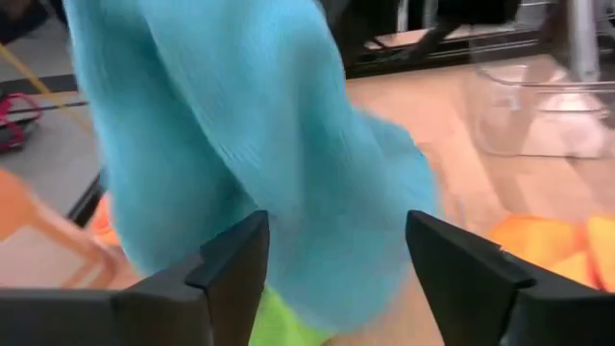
The extra depth of pixel (x=519, y=125) over pixel (x=538, y=257) is 141 mm.
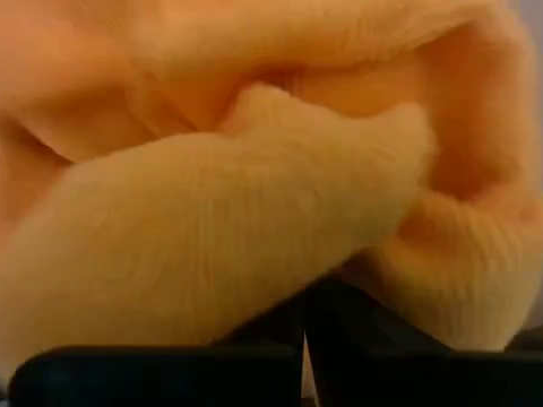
The extra depth of pixel (x=321, y=81) over pixel (x=203, y=216) is 24 mm.
